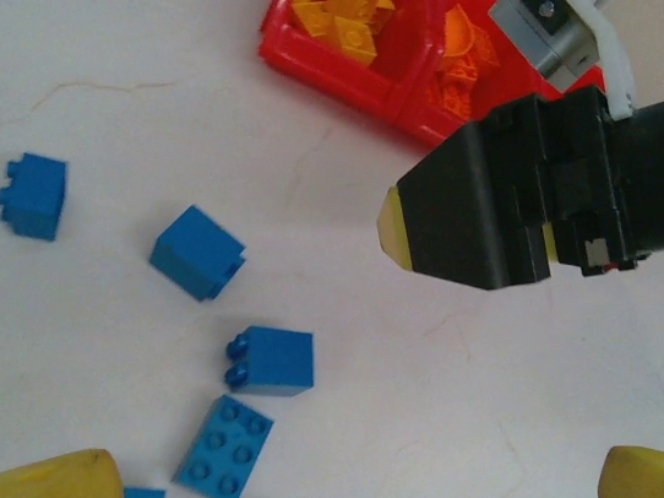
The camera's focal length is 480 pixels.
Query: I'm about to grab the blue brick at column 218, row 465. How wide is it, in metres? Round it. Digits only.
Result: 0.03
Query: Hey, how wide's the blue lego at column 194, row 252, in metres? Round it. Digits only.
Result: 0.04
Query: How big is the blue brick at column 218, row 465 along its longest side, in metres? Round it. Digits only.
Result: 0.05
